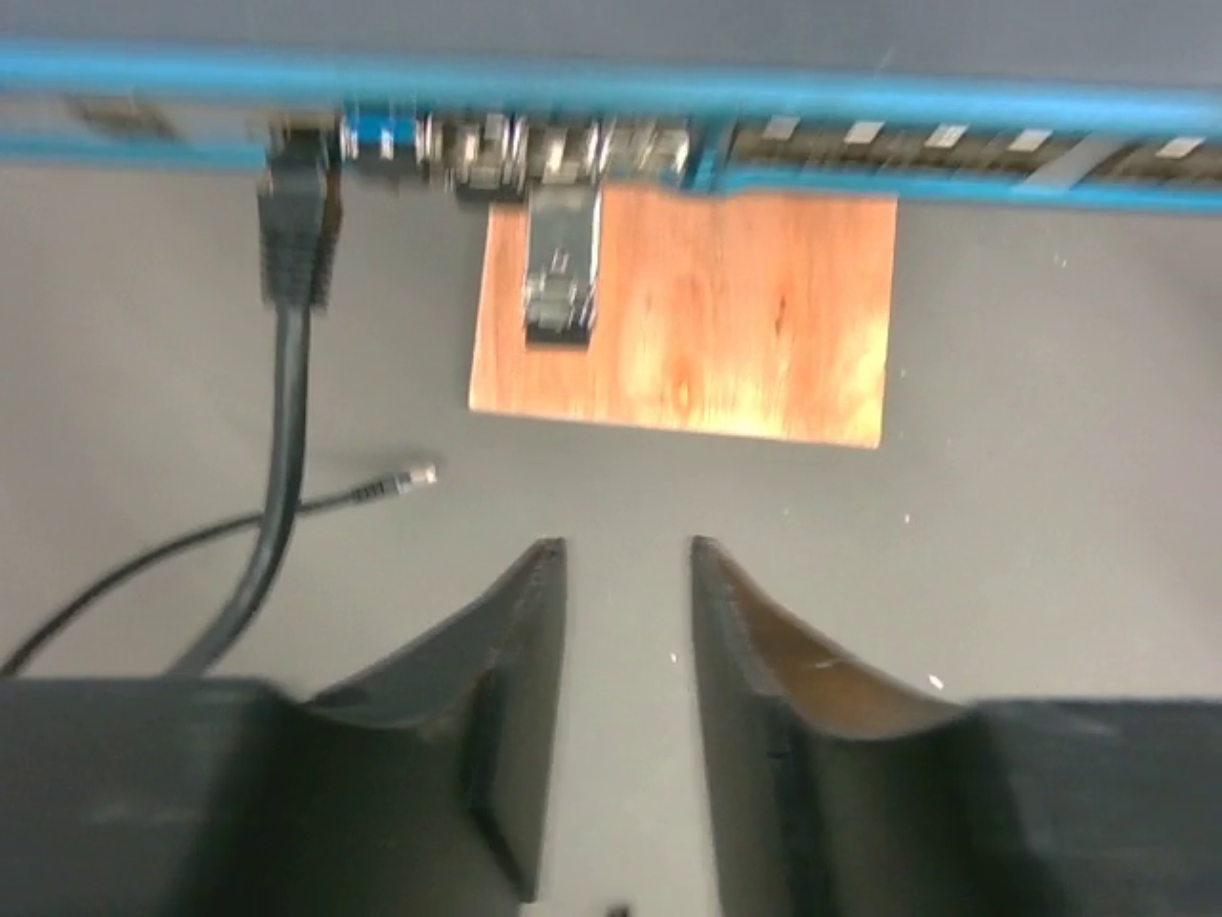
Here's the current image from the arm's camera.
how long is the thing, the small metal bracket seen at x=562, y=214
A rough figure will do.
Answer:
28 millimeters
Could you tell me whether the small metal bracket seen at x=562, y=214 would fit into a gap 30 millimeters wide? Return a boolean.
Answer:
true
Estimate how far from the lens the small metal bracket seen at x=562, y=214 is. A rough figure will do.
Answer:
138 millimeters
